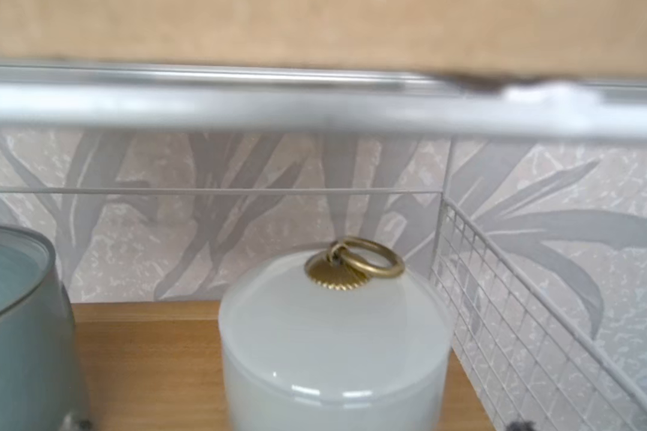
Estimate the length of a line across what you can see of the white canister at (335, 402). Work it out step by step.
True size ≈ 6.5 cm
Endpoints: (229, 412), (442, 393)
Apparent size = √((442 - 229)² + (412 - 393)²) = 214 px
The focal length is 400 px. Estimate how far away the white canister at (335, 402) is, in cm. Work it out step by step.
Distance from the camera = focal length × true size / apparent size = 400 × 6.5 / 214 = 12.1 cm
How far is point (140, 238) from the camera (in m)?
0.400
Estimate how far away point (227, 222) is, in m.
0.393
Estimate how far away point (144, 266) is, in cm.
41.2
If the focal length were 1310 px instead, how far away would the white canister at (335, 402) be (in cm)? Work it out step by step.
Distance from the camera = focal length × true size / apparent size = 1310 × 6.5 / 214 = 39.8 cm
